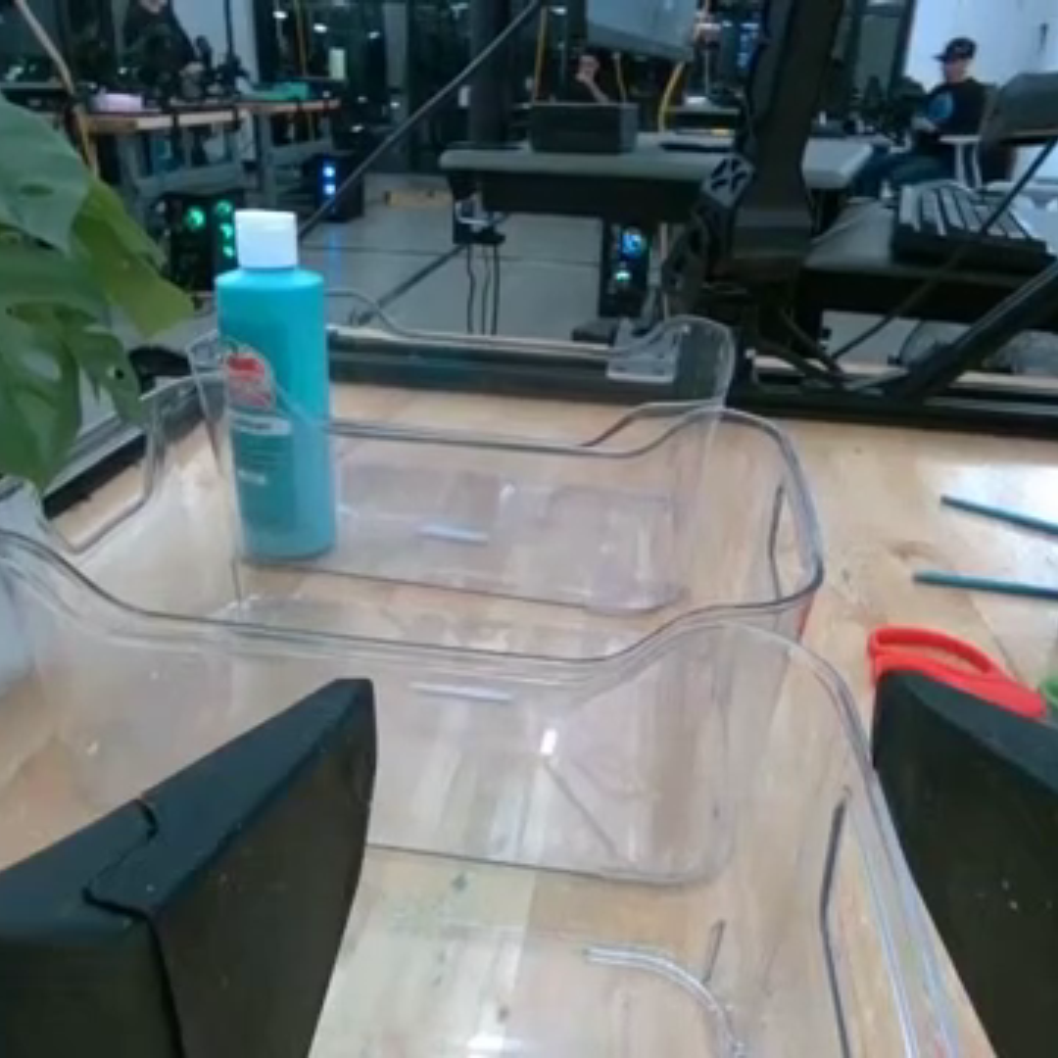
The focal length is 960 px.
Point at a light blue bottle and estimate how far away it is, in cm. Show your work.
Location: (271, 298)
Edges: (263, 211), (292, 560)
Apparent size = √((292 - 263)² + (560 - 211)²) = 350 px
Real size ≈ 16.7 cm
Depth = focal length · real size / apparent size = 960 · 16.7 / 350 = 45.8 cm
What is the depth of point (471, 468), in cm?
47.6
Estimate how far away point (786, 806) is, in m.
0.34
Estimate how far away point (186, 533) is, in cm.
42.8
